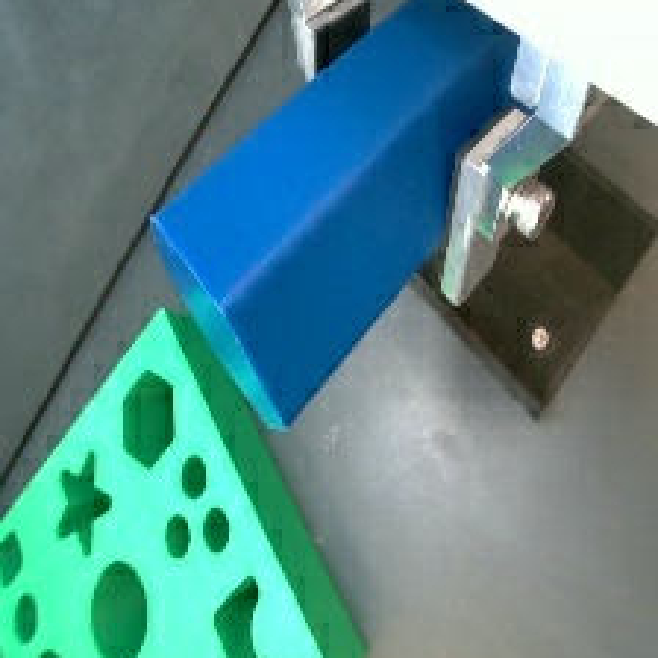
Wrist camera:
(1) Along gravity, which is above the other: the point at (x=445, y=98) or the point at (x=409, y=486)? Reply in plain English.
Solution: Of the point at (x=445, y=98) and the point at (x=409, y=486), the point at (x=445, y=98) is higher.
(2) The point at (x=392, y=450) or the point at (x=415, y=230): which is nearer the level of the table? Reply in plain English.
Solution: Of the point at (x=392, y=450) and the point at (x=415, y=230), the point at (x=392, y=450) is lower.
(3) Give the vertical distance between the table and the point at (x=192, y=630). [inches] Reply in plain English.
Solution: Measured up from the table, the point at (x=192, y=630) is at 2.0 inches.
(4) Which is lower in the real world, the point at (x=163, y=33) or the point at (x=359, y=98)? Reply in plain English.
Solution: Of the point at (x=163, y=33) and the point at (x=359, y=98), the point at (x=163, y=33) is lower.
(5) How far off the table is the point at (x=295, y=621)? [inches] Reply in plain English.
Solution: Measured up from the table, the point at (x=295, y=621) is at 2.0 inches.
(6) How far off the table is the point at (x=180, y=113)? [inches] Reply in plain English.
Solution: Relative to the table, the height of the point at (x=180, y=113) is 0.8 inches.
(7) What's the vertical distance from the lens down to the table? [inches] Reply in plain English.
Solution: The lens's height over the table is 12.4 inches.
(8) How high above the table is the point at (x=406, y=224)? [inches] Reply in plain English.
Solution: Measured up from the table, the point at (x=406, y=224) is at 7.7 inches.
